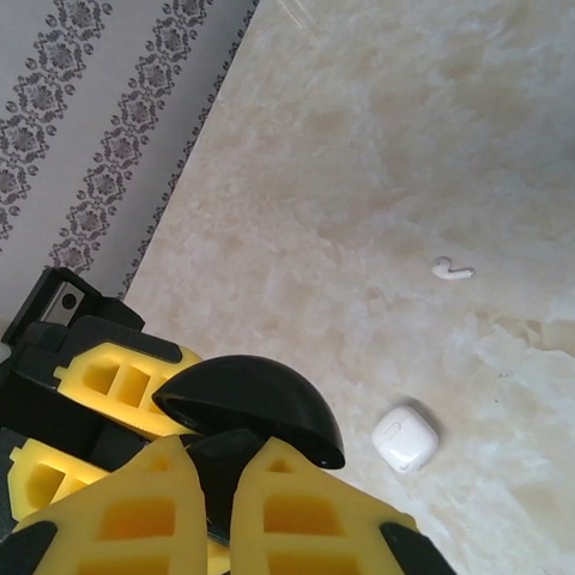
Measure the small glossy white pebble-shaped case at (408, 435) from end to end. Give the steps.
Real size ~ 4.6 cm
Edge pixels: (384, 460), (425, 419)
Apparent size = sqrt((425 - 384)**2 + (460 - 419)**2) = 58 px
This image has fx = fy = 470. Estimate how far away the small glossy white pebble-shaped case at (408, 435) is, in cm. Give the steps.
Depth = focal length * real size / apparent size = 470 * 4.6 / 58 = 37.3 cm
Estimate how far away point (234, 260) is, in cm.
57.9
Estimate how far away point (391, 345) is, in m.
0.419
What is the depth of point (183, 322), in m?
0.606
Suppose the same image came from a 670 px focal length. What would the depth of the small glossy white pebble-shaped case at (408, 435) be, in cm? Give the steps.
Depth = focal length * real size / apparent size = 670 * 4.6 / 58 = 53.1 cm
